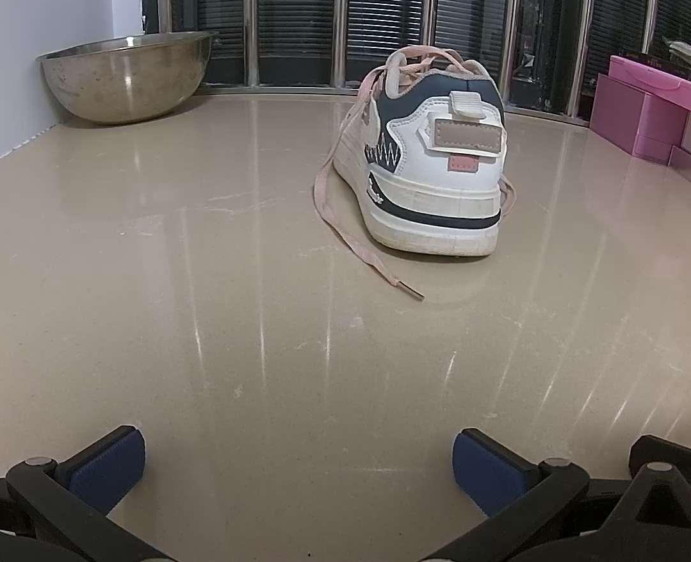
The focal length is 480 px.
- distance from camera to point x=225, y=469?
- Along the camera's viewing axis, point x=225, y=469 is 0.134 metres out.
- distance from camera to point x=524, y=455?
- Along the camera's viewing axis, point x=524, y=455 is 0.146 metres out.
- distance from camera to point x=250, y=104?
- Along the camera's viewing axis, point x=250, y=104 is 0.588 metres out.
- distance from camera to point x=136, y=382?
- Along the camera's viewing axis, point x=136, y=382 is 0.162 metres out.
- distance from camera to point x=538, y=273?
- Along the camera's viewing axis, point x=538, y=273 is 0.255 metres out.
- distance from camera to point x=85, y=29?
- Along the camera's viewing axis, point x=85, y=29 is 0.564 metres out.
